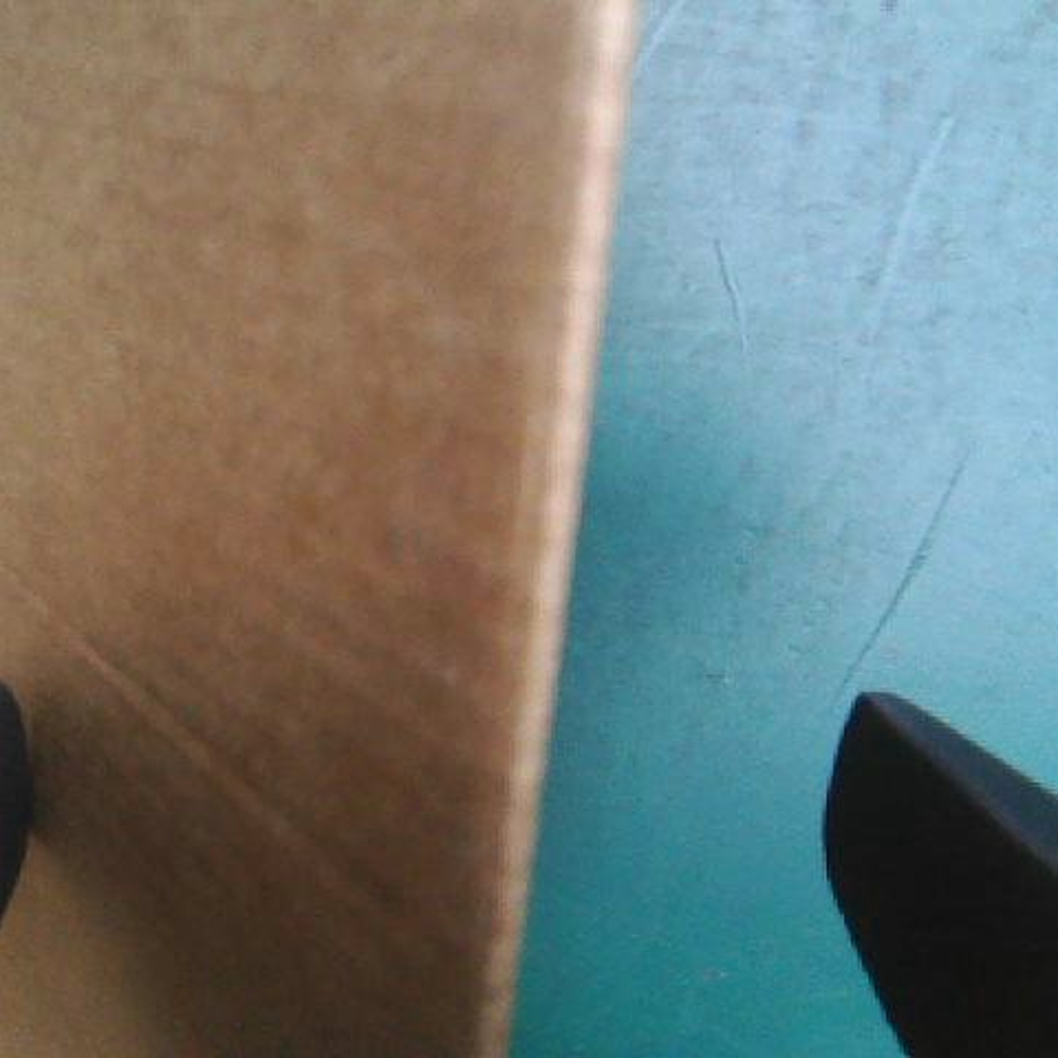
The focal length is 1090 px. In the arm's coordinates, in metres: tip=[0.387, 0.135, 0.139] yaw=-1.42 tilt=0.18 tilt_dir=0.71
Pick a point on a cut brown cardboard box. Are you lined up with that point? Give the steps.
Cut brown cardboard box: pixel (256, 616)
Going straight down, the gripper lands at: (429, 763)
Error right in the picture ≈ -0.012 m
Error up in the picture ≈ 0.027 m
Picture right, in the arm's axes = (cos(yaw), sin(yaw)) = (cos(-1.42), sin(-1.42)) = (0.150, -0.989)
Picture up, in the arm's axes = (-sin(yaw), cos(yaw)) = (0.989, 0.150)
Move = error right × picture right + error up × picture up = -0.012 × (0.150, -0.989) + 0.027 × (0.989, 0.150) = (0.025, 0.016) m
Target = tip + move = (0.387, 0.135) + (0.025, 0.016) = (0.412, 0.151) m
Distance to move = √(0.025² + 0.016²) = 0.030 m
Lined up (within 0.02 m)? 0.030 ≥ 0.02, so no
